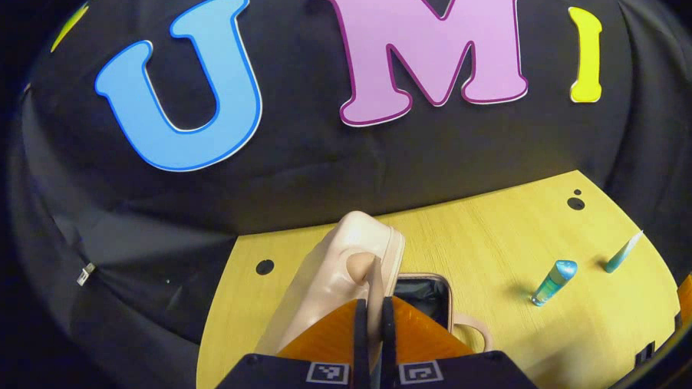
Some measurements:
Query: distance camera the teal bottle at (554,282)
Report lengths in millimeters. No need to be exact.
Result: 260mm.
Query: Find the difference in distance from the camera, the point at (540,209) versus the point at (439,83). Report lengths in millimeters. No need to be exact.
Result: 161mm.
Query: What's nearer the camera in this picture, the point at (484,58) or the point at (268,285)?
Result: The point at (484,58).
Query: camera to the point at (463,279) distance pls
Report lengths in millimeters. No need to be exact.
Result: 432mm.
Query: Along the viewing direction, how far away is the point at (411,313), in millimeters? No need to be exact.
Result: 111mm.
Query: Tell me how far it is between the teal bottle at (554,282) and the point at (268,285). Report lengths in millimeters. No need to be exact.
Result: 595mm.
